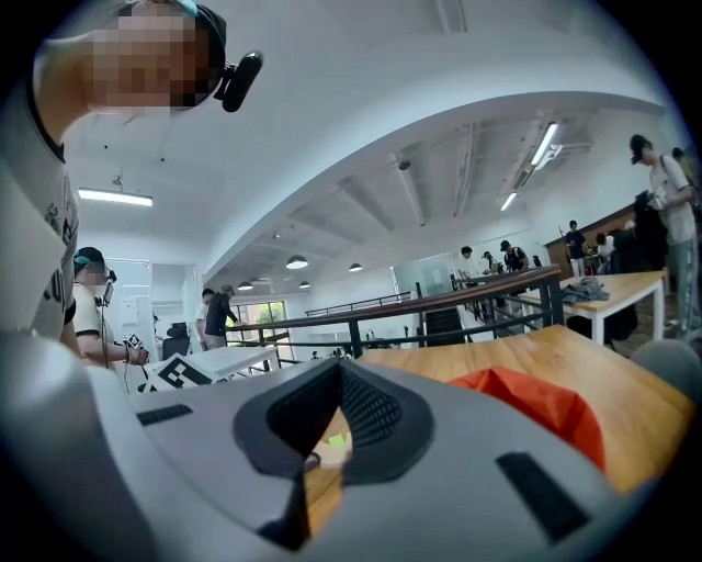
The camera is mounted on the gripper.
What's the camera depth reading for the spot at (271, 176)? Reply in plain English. Somewhere near 5.3 feet.
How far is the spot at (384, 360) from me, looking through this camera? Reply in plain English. 2.4 feet.
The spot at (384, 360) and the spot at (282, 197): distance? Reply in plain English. Around 5.3 feet.
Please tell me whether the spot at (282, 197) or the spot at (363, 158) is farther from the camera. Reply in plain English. The more distant is the spot at (282, 197).
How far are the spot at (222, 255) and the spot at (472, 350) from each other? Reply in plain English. Close to 10.1 feet.
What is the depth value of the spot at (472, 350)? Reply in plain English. The depth is 1.8 feet.
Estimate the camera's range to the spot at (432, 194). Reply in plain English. Approximately 13.3 feet.
